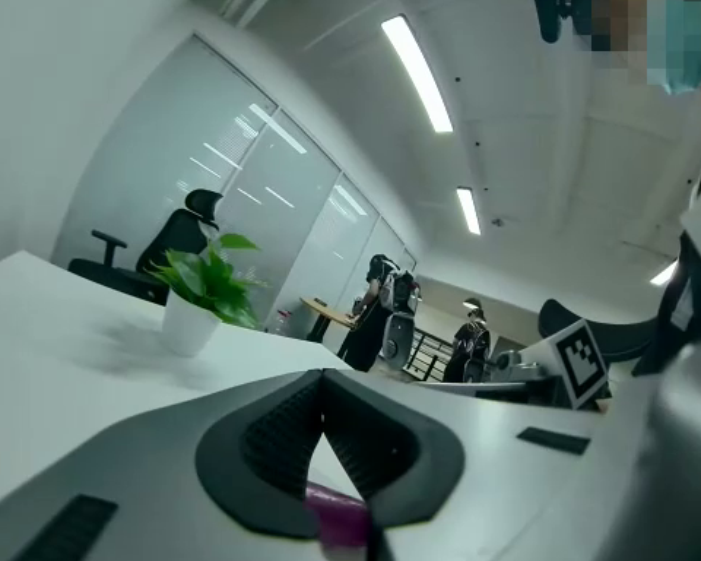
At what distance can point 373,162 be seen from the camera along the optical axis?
307.1 cm

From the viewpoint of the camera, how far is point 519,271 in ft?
12.335

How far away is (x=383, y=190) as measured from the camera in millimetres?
3418

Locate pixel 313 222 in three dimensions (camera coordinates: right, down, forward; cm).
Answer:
(-44.1, -69.8, 256.6)

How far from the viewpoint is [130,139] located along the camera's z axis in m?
0.969

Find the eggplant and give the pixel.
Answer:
(339, 517)

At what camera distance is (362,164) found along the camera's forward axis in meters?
2.918

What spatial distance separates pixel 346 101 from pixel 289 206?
5.159ft

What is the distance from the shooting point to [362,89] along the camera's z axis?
2.192 metres

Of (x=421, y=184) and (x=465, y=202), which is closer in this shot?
(x=465, y=202)

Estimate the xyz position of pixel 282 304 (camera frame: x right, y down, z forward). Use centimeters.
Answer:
(-80.8, 29.9, 255.4)

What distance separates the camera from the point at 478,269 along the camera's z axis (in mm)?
4157

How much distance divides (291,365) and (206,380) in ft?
0.811

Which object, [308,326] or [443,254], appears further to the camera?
[443,254]

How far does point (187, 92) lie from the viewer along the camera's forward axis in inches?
44.84

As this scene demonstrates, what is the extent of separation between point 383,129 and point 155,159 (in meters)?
2.791

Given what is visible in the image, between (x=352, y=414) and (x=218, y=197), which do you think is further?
(x=218, y=197)

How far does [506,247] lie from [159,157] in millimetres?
5305
